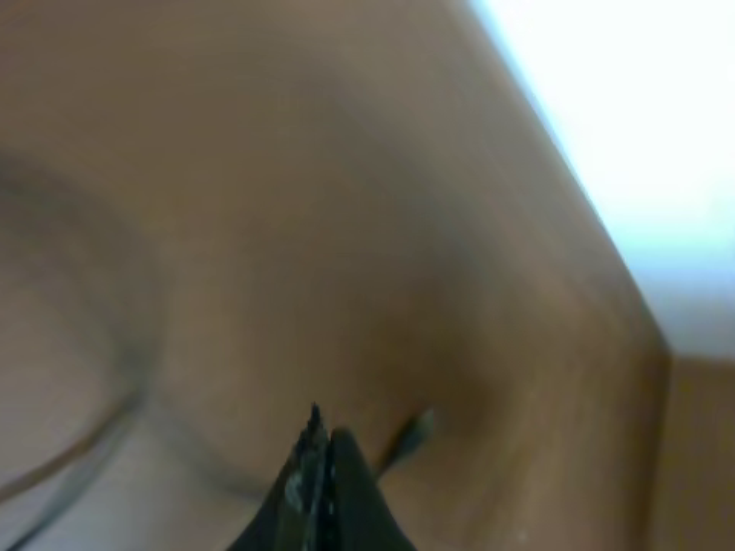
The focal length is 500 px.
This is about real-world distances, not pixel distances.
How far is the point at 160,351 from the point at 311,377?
8.9 cm

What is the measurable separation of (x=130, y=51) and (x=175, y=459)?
0.174 meters

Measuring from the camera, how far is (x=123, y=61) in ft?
0.642

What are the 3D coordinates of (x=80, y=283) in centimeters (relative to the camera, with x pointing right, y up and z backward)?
(-11.0, -0.3, -18.3)

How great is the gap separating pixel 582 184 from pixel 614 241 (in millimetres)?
133

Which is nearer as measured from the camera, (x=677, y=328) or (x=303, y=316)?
(x=303, y=316)

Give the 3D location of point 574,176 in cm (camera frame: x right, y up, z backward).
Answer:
(22.5, 10.8, -55.6)

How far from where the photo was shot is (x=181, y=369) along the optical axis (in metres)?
0.213

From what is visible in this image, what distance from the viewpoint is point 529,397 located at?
0.467 meters

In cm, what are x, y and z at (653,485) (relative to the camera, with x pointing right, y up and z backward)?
(43.5, -32.2, -78.1)

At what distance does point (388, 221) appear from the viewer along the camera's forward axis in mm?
319

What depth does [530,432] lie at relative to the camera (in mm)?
466

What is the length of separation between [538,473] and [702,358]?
0.645 metres

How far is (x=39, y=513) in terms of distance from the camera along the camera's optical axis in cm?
17.1

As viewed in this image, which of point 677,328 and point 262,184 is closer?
point 262,184

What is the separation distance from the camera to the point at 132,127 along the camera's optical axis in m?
0.198

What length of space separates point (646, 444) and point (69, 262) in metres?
0.819

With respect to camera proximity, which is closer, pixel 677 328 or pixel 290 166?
pixel 290 166

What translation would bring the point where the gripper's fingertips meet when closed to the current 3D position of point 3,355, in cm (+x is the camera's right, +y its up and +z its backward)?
(-11.9, 0.6, -6.9)

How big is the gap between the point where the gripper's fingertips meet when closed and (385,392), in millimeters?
224

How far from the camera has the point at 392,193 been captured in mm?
322

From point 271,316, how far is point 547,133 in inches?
14.76

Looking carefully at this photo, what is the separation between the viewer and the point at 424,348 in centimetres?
34.6

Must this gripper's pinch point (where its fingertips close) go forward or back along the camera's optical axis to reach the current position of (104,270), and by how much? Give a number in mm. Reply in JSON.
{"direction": "forward", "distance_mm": 95}

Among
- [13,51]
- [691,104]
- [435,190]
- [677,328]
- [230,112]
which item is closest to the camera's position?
[13,51]

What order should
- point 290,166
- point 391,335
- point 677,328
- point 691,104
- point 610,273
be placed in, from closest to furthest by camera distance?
point 290,166, point 391,335, point 691,104, point 610,273, point 677,328

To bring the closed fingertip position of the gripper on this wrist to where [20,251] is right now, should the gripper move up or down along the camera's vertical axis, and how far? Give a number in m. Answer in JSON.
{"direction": "up", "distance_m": 0.042}
